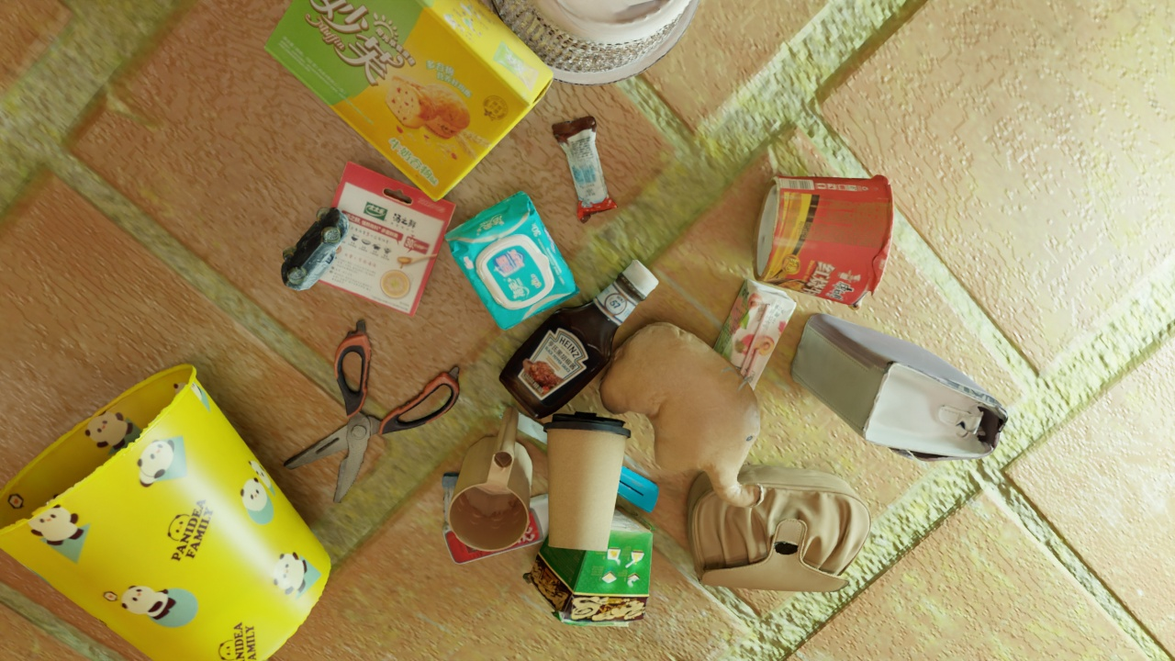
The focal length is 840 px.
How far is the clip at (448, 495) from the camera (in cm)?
96.1
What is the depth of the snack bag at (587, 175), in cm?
85.5
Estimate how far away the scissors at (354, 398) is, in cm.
92.4
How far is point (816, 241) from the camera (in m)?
0.80
